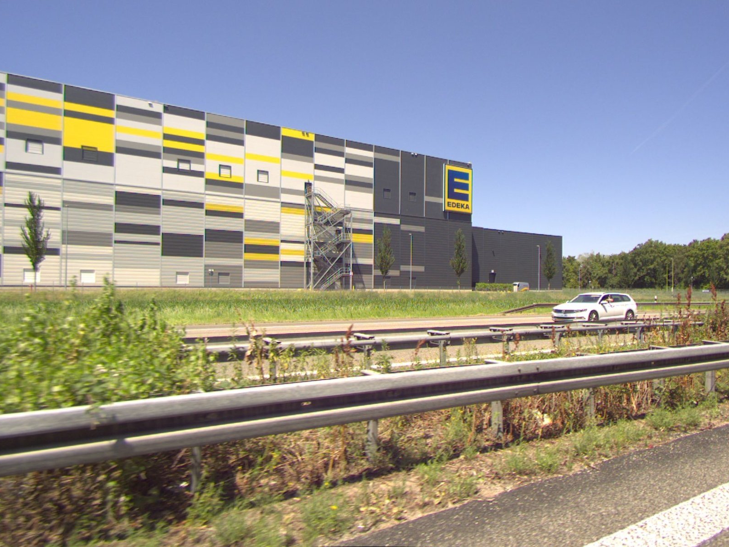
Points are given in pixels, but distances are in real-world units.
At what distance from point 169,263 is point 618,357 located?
7416 centimetres

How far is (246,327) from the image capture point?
4832 mm

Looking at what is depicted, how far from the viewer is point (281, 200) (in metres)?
79.9

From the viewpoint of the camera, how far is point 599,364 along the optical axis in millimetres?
4394

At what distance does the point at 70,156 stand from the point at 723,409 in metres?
77.2

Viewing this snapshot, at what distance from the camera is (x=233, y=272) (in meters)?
75.7

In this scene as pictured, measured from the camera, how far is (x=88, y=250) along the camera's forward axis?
65.4m

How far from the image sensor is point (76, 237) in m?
64.6

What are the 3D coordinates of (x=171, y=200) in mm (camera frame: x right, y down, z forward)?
(-30308, -10944, 70983)

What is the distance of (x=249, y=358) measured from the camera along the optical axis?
15.9ft

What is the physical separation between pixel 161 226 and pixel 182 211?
13.0 feet

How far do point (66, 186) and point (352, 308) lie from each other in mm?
54905

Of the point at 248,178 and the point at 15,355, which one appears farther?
the point at 248,178

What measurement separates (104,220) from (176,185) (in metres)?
11.5

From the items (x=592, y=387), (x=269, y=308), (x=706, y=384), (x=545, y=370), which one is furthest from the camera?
(x=269, y=308)

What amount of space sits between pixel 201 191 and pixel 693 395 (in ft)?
248

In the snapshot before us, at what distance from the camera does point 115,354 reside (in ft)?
10.1

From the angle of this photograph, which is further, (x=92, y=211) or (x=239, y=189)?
(x=239, y=189)

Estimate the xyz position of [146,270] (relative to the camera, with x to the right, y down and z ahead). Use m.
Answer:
(-33.46, -0.41, 69.04)

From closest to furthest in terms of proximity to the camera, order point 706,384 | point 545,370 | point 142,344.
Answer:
point 142,344
point 545,370
point 706,384

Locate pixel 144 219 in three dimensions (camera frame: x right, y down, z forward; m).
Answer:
(-33.70, -7.97, 69.01)

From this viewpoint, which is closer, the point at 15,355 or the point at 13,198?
the point at 15,355

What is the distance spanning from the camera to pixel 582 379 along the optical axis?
427 cm
